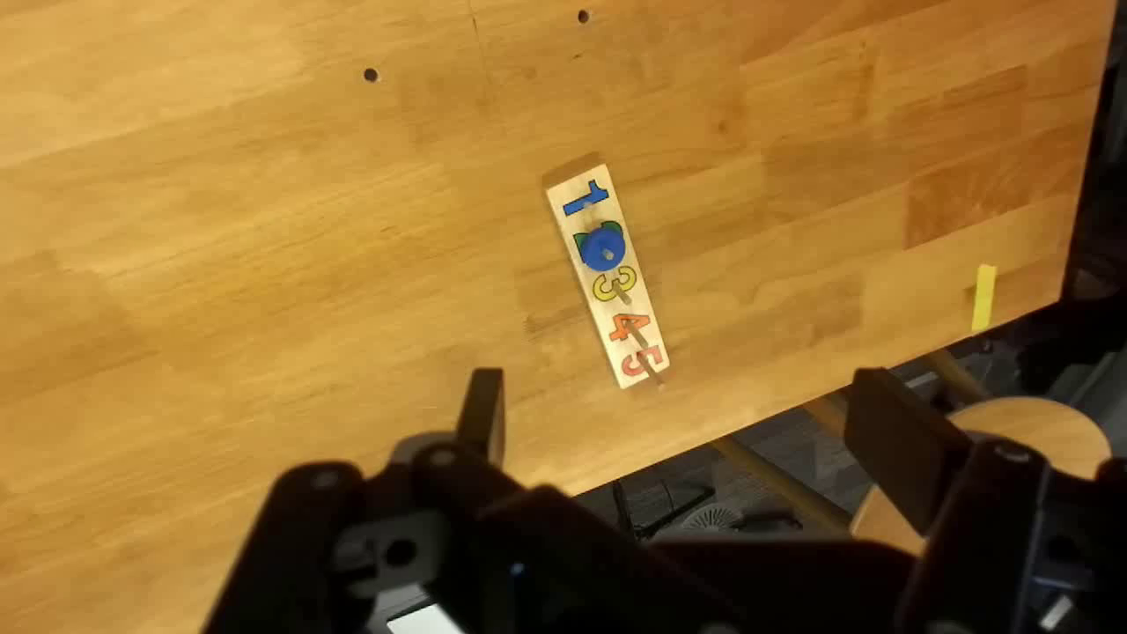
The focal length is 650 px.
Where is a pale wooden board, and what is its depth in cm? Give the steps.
Position in the image: (585, 221)
Endpoints: (581, 287), (640, 266)
Apparent span = sqrt((640 - 581)^2 + (287 - 266)^2) = 63 px
True span ≈ 5.5 cm
Distance = focal length * true span / apparent span = 650 * 5.5 / 63 = 56.7 cm
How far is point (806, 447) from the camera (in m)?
1.85
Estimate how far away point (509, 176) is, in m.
0.51
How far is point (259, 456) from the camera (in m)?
0.55
